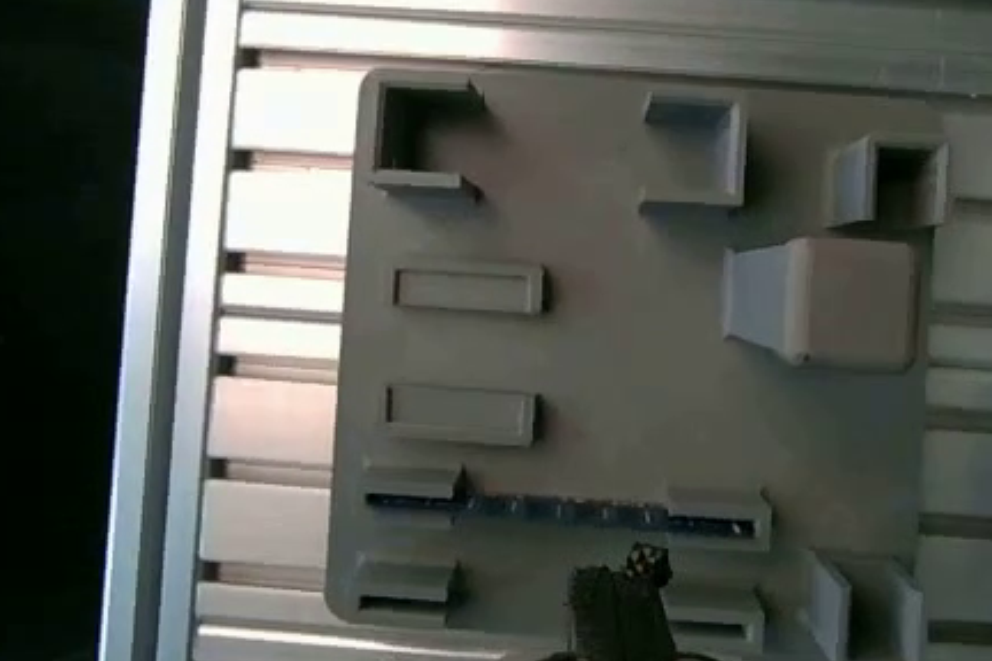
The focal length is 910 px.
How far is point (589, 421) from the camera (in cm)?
33.8
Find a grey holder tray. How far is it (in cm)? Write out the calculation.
Pixel: (632, 294)
Edge pixels: (343, 342), (920, 385)
Apparent span = sqrt((920 - 343)^2 + (385 - 342)^2) = 579 px
Actual span: about 21.5 cm
Depth = focal length * actual span / apparent span = 910 * 21.5 / 579 = 33.8 cm
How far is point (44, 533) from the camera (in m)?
1.150
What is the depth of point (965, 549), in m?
0.337
